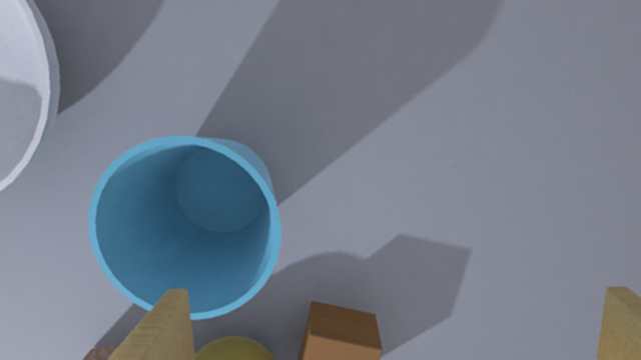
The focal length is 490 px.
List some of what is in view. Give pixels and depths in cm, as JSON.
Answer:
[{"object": "cup", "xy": [186, 223], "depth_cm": 27.6}, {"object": "block", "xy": [340, 334], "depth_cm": 26.5}]

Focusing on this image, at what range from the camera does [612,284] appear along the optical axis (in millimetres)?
292

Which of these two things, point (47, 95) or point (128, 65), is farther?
point (128, 65)

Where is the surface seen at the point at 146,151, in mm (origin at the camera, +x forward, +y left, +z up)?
(204, 72, 12)

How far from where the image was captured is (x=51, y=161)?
0.28 metres

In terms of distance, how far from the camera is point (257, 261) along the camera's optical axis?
0.746 ft

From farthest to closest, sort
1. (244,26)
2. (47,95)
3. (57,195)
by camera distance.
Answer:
(57,195) → (244,26) → (47,95)

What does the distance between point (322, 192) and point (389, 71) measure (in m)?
0.08

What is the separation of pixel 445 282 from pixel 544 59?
0.451ft

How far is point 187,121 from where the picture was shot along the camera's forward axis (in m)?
0.27

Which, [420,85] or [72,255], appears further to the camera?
[72,255]

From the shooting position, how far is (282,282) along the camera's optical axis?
0.29m

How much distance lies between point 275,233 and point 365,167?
0.294 feet

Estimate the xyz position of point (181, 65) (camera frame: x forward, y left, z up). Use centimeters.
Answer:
(26.6, 7.5, 6.2)

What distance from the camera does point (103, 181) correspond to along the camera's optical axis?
201 mm

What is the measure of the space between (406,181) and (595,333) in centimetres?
15.2

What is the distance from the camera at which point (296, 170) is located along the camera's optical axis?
27.8cm

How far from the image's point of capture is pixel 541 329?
29.9 cm
